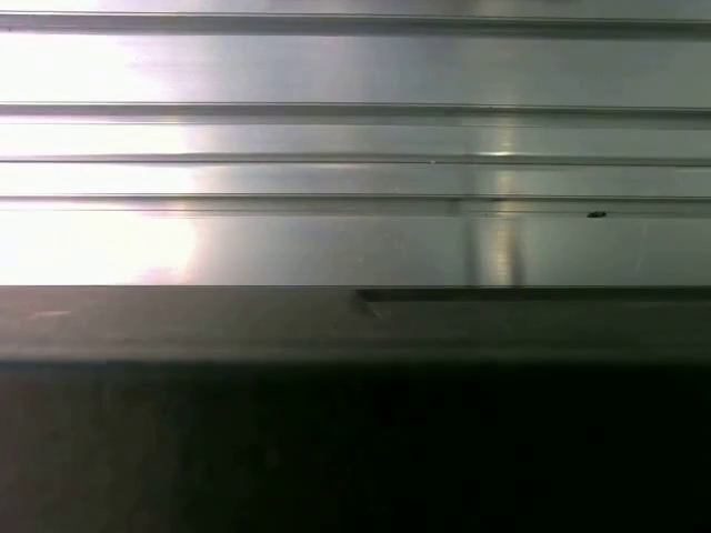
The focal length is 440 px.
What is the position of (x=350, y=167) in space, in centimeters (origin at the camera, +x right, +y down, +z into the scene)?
(-0.1, -4.8, 20.2)

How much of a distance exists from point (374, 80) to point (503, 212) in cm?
8.8

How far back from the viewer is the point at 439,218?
218 millimetres

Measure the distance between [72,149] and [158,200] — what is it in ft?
0.135

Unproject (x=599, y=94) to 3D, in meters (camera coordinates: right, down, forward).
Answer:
(0.110, -0.079, 0.195)

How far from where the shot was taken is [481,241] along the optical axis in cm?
23.1

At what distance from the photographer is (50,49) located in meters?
0.190

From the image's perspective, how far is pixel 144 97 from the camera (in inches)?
7.53

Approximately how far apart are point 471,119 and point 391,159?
1.57 inches

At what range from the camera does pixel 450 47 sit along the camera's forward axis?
0.632 ft

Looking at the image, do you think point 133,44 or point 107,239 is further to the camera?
point 107,239

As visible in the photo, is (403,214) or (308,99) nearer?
(308,99)

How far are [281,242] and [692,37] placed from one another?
0.207m

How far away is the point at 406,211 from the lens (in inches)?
8.48

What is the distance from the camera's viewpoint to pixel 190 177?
0.199 metres

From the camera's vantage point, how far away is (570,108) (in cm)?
19.5

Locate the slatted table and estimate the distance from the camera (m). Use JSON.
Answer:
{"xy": [356, 144], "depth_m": 0.198}
